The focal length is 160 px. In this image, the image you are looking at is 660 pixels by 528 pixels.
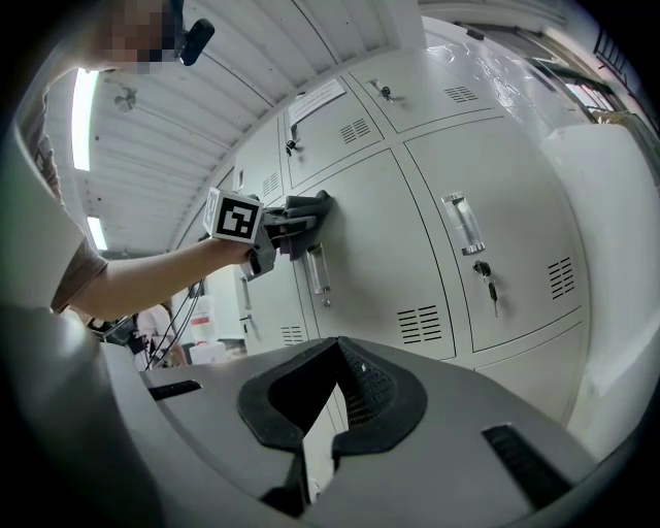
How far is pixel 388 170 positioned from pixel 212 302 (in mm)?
1769

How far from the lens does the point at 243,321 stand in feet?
1.46

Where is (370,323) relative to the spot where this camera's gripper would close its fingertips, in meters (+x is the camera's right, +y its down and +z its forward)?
(0.073, 0.060, 0.168)

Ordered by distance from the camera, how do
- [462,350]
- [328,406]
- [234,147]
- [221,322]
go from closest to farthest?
[462,350], [328,406], [234,147], [221,322]

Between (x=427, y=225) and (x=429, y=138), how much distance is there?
189mm

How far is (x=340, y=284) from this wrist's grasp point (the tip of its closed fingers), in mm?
201

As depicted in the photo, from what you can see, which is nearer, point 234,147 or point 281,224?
point 281,224

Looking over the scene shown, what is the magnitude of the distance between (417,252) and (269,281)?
1.183ft

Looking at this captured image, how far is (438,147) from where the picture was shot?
0.748ft

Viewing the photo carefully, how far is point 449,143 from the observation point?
0.22 metres

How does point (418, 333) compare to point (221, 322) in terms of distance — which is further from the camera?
point (221, 322)

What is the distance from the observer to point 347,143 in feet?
1.05

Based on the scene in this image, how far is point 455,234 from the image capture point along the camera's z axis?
217mm

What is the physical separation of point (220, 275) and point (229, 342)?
1099 millimetres

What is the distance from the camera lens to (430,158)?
0.24 metres

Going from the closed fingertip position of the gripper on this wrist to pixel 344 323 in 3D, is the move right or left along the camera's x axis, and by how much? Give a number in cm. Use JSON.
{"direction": "right", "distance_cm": 2.7}

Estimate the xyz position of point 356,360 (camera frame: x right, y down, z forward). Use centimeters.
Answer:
(1.2, 5.7, 8.1)

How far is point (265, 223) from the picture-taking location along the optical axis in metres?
0.23

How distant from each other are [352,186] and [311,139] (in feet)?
0.73

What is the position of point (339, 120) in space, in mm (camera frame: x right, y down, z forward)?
(13, -386, 336)

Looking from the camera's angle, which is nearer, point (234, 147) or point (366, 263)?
point (366, 263)

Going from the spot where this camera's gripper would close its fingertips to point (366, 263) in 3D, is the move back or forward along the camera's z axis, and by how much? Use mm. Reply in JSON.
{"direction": "forward", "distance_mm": 179}

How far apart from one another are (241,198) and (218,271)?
2.59 meters

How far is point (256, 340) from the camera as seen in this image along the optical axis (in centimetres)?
42.6

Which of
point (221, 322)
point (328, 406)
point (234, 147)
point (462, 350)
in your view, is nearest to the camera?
point (462, 350)

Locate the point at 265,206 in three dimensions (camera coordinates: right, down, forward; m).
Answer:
(-0.210, -0.169, 0.436)

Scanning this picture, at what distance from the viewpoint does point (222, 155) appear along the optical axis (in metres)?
1.47
